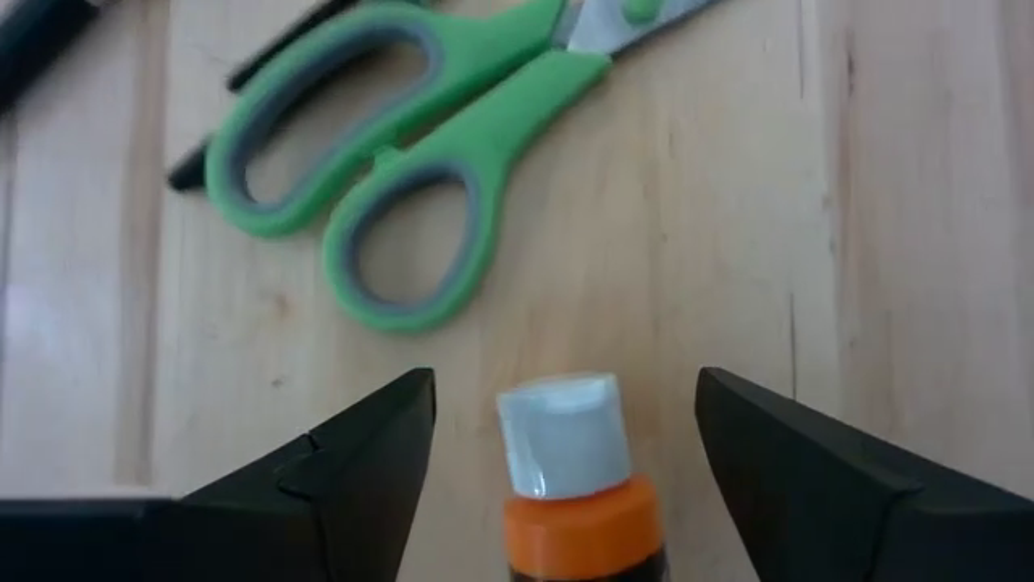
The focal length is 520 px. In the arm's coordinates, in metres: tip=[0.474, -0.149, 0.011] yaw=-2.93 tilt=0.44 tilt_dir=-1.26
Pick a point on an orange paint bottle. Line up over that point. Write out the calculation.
Orange paint bottle: at (577, 495)
Spot straight below the gripper: (569, 386)
Gap right in the picture: about 0.001 m
Gap up in the picture: about -0.020 m
Picture right, in the arm's axes = (cos(yaw), sin(yaw)) = (cos(-2.93), sin(-2.93)) = (-0.978, -0.210)
Picture up, in the arm's axes = (-sin(yaw), cos(yaw)) = (0.210, -0.978)
Move = gap right * picture right + gap up * picture up = 0.001 * (-0.978, -0.210) + (-0.020) * (0.210, -0.978) = (-0.005, 0.019) m
Goal = tip + move = (0.474, -0.149) + (-0.005, 0.019) = (0.469, -0.130) m
Distance to move = sqrt((-0.005)^2 + 0.019^2) = 0.01965 m
Lined up before the move (within 0.02 m)? 0.01965 < 0.02, so yes
